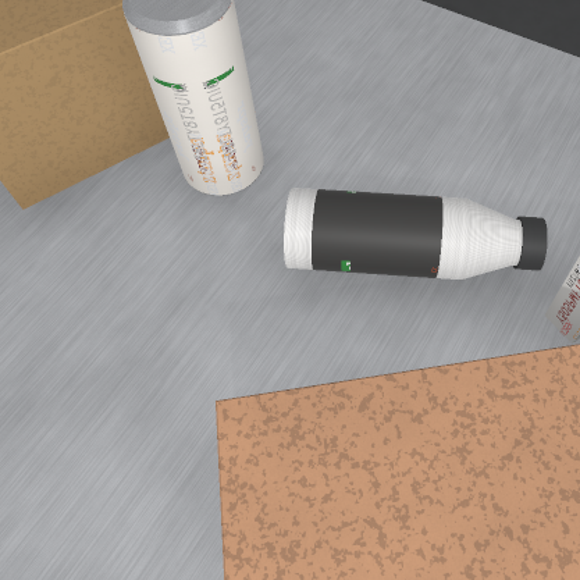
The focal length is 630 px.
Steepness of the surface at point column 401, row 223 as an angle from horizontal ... 17 degrees
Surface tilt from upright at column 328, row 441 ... 90 degrees
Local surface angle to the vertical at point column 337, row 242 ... 41 degrees
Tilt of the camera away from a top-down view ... 28 degrees
